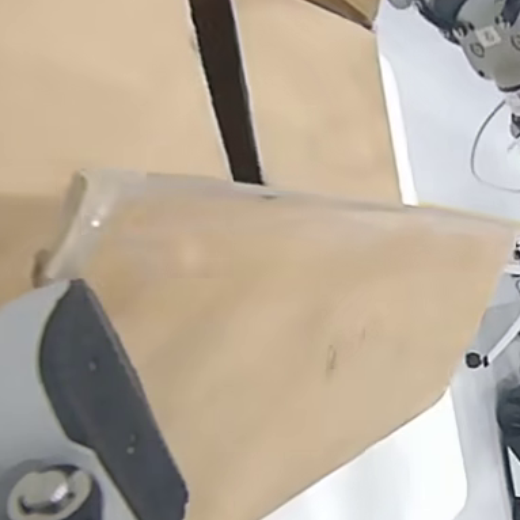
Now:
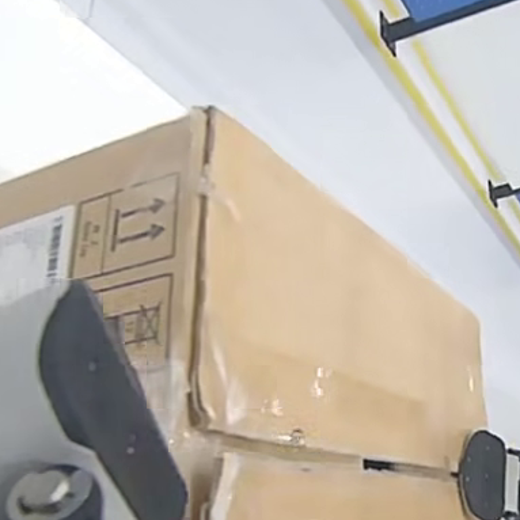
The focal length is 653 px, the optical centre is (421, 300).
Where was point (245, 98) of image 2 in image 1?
out of view
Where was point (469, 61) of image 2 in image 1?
out of view
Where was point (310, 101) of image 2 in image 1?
out of view
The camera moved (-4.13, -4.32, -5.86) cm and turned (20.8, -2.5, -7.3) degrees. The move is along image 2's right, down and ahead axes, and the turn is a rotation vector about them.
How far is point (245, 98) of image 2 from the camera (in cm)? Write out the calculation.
Same point in image 1: out of view, so can't triangulate
Depth ≈ 164.6 cm
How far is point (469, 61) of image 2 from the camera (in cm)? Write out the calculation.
Same point in image 1: out of view, so can't triangulate
Depth ≈ 283.8 cm
